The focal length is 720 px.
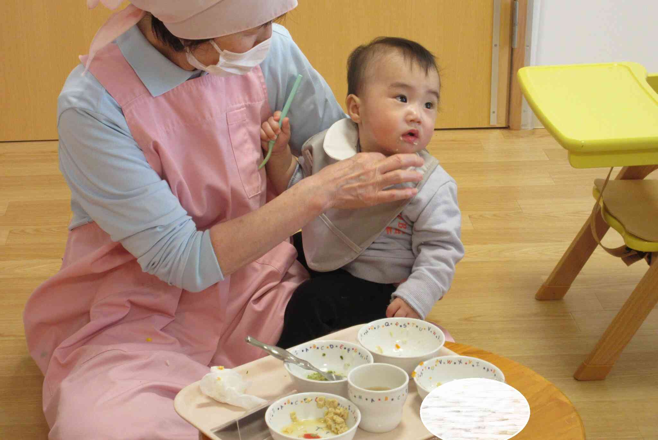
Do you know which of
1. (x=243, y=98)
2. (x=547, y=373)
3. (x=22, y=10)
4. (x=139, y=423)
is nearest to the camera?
(x=139, y=423)

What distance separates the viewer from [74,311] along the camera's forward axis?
1.51m

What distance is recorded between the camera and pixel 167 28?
1235mm

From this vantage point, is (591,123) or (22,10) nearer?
(591,123)

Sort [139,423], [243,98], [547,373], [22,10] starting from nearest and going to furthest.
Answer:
[139,423], [243,98], [547,373], [22,10]

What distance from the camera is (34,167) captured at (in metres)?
3.02

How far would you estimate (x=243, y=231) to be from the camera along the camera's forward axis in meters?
1.29

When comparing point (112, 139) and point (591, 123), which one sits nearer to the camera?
point (112, 139)

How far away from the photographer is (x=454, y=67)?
10.2 feet

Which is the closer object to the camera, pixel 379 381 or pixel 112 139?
pixel 379 381

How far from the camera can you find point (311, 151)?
159 cm

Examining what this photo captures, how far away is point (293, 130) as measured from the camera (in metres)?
1.63

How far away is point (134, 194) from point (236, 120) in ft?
0.93

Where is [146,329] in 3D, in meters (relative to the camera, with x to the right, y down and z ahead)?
(-0.37, 0.22, 1.44)

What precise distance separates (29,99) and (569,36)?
2.35 metres

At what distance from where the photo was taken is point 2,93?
316 cm

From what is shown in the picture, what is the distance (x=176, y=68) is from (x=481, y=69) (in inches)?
80.8

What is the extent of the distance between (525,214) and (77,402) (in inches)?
66.0

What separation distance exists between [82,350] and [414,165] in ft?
2.44

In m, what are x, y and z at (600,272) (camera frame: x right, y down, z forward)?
(0.82, 0.16, 2.17)

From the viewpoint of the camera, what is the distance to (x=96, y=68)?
1301mm

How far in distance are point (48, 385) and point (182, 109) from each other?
61cm

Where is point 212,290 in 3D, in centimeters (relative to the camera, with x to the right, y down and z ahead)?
(-24, 14, 147)
